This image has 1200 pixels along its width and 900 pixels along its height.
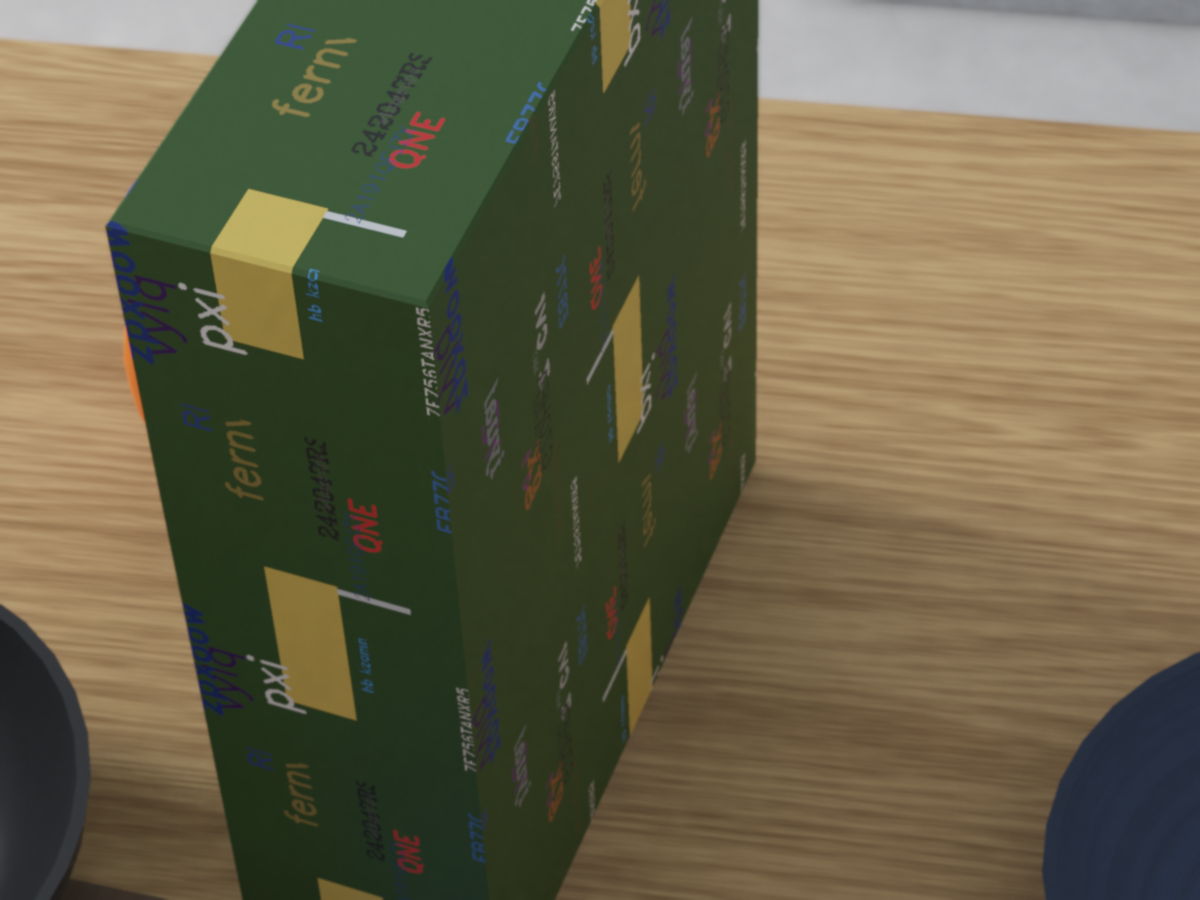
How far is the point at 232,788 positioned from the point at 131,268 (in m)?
0.15

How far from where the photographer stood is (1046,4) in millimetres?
2153

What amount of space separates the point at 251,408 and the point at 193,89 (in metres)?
0.34

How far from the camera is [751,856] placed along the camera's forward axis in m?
0.72

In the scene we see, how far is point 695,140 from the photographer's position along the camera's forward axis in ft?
2.19

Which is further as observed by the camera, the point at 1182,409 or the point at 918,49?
the point at 918,49

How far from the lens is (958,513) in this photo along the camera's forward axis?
79.0 centimetres

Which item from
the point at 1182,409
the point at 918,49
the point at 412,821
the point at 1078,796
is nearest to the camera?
the point at 412,821

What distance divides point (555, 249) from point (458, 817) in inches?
4.83

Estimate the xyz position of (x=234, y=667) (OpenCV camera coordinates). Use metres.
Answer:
(-0.071, 0.043, 0.635)

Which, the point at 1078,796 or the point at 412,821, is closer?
the point at 412,821

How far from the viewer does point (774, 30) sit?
2162 millimetres

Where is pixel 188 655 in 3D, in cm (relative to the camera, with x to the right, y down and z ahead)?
(-9.7, 4.9, 76.8)

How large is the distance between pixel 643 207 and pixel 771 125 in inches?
9.66

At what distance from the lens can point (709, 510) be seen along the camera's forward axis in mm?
766

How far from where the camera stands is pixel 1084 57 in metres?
2.13

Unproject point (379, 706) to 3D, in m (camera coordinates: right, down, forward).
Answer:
(-0.043, 0.049, 0.627)

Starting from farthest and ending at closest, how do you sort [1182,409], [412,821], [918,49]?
1. [918,49]
2. [1182,409]
3. [412,821]

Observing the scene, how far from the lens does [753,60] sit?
0.70m

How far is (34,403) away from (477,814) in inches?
9.16

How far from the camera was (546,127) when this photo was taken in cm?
57.0

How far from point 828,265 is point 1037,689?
5.74 inches

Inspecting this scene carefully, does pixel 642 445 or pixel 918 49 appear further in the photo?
pixel 918 49
